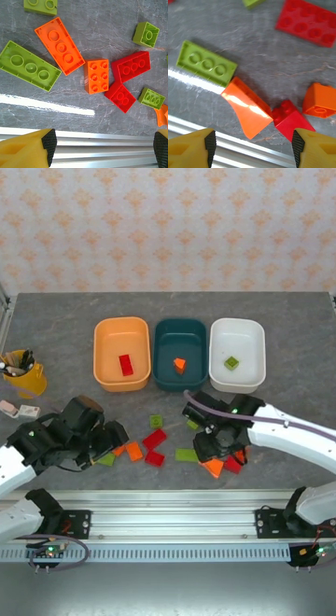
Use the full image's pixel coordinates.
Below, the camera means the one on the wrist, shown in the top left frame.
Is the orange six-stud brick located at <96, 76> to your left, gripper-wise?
yes
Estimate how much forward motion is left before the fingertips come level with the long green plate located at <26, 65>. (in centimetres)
7.8 cm
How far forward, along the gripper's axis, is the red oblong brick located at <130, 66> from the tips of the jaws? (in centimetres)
13.9 cm
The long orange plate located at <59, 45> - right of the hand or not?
no
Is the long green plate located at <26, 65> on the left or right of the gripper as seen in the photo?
left
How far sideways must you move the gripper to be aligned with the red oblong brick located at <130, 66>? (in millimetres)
39 mm to the right
